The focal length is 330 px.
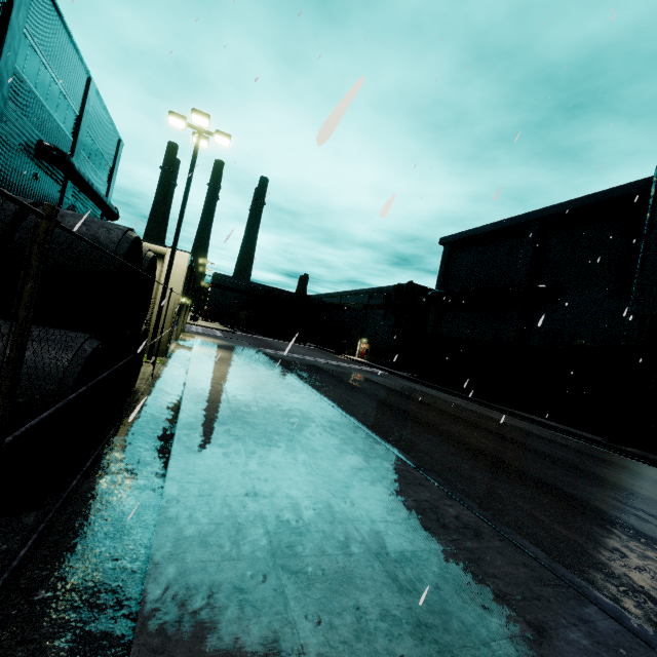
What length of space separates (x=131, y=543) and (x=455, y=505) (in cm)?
506

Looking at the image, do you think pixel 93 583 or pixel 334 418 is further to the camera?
pixel 334 418

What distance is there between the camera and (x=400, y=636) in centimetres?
295

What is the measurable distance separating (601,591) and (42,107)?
85.8 feet

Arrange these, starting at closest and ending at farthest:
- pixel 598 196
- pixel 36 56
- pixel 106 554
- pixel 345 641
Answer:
pixel 345 641 < pixel 106 554 < pixel 36 56 < pixel 598 196

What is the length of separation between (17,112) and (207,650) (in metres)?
21.5

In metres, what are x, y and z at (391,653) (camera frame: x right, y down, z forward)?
(0.53, 2.74, 2.77)

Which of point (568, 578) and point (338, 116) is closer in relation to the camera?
point (338, 116)

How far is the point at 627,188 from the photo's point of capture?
20453 mm

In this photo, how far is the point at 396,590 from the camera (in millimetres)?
3506

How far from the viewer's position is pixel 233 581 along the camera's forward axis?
10.4 feet

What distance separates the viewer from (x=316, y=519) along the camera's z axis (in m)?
4.51

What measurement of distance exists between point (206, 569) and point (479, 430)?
1423cm

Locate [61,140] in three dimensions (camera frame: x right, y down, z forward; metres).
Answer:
(-15.26, -10.75, 18.75)

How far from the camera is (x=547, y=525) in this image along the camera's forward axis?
21.4 ft

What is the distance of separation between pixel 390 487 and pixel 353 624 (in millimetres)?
3260

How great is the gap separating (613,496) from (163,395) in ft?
43.1

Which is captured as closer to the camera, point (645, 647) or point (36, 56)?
point (645, 647)

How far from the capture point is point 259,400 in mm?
10461

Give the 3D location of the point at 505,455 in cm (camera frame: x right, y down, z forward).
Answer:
(612, 438, 1135)

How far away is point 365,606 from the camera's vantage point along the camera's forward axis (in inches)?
126

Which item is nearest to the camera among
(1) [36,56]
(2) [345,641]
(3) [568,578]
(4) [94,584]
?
(2) [345,641]

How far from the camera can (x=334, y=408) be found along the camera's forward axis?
462 inches
